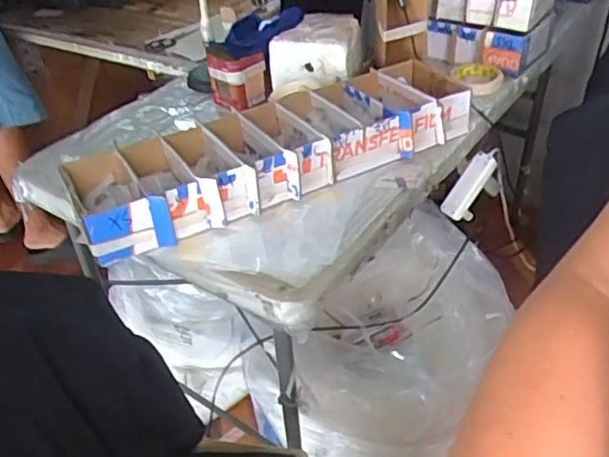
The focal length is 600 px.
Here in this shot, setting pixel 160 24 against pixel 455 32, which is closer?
pixel 455 32

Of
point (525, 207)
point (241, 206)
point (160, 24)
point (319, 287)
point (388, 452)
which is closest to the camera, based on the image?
point (319, 287)

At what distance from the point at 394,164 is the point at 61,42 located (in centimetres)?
109.6

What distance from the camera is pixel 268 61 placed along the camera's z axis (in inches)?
44.31

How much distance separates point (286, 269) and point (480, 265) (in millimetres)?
560

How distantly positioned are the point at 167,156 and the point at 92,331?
0.899ft

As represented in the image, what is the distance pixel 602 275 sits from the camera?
302mm

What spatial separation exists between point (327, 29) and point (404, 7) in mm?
144

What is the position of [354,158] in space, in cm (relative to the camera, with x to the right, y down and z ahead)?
(7.6, -10.7, 91.9)

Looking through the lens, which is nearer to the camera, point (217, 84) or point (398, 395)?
point (398, 395)

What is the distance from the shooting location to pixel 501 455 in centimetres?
28.6

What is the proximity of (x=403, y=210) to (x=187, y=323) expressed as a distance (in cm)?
61.7

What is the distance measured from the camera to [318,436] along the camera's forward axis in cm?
114.8

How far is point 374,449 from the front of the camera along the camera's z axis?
1.114 m

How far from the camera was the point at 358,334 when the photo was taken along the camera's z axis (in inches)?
45.62

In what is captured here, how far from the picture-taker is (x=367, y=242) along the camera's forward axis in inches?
31.63

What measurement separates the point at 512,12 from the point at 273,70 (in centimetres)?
46.5

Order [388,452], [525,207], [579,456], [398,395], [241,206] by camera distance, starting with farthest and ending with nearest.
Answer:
[525,207]
[388,452]
[398,395]
[241,206]
[579,456]

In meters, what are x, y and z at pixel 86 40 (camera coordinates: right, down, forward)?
(-0.575, -0.495, 1.579)

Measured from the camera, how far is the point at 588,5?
1497 millimetres

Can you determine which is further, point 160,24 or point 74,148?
point 160,24

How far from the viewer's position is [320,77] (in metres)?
1.091

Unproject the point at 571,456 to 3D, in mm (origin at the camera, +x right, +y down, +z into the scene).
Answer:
(126, 108, 283)
